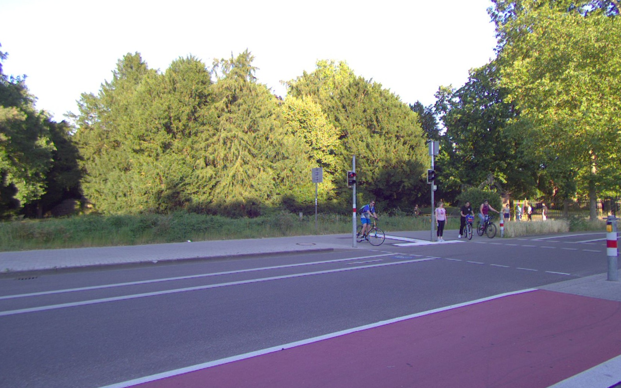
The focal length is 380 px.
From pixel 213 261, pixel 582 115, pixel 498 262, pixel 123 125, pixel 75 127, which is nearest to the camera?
pixel 498 262

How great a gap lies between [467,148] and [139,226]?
43024mm

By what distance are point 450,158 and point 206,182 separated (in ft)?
107

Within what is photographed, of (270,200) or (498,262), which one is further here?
(270,200)

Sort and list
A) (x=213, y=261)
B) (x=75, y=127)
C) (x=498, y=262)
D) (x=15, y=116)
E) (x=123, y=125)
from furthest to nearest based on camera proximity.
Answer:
(x=75, y=127)
(x=123, y=125)
(x=15, y=116)
(x=213, y=261)
(x=498, y=262)

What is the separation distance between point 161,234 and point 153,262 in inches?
206

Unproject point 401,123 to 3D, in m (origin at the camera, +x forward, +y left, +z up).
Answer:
(40.59, -9.42, 7.05)

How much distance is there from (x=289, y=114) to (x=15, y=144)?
2568 cm

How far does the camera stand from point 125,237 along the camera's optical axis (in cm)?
1455

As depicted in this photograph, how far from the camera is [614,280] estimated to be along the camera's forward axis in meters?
7.55

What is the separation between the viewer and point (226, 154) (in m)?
36.1

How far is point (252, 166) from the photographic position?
119 ft

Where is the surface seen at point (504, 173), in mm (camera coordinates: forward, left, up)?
(55551, -27172, 2755)

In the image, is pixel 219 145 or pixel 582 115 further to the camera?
pixel 219 145

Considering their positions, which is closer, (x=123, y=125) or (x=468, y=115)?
(x=123, y=125)

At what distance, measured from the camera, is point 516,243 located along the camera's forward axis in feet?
49.2

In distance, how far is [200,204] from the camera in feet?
112

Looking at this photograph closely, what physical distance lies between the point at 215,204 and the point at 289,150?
825 centimetres

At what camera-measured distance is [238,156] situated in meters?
35.6

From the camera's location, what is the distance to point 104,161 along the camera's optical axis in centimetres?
3828

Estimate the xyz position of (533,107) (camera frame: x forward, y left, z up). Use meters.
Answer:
(28.18, -15.79, 5.90)

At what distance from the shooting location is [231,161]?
117 ft

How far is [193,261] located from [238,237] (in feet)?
17.3
